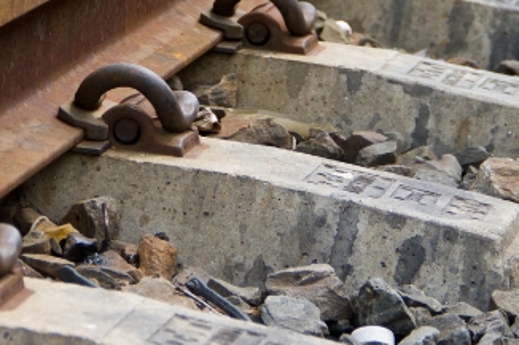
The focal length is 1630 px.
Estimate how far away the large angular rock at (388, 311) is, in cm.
202.0
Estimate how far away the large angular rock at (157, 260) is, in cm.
209.6
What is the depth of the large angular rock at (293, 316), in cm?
198.1
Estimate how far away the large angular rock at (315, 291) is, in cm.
205.3
